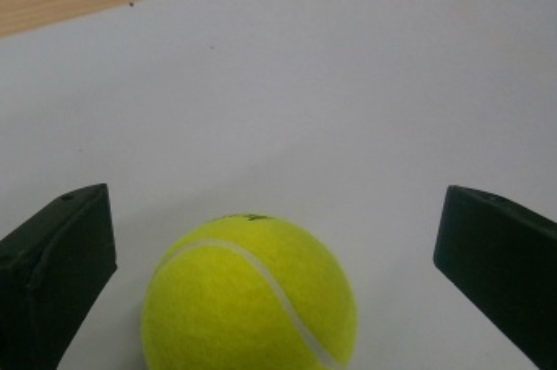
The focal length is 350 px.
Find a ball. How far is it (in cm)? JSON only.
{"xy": [250, 305], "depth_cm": 8.8}
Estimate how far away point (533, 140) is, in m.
0.241
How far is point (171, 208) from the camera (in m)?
0.164
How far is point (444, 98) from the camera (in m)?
0.241
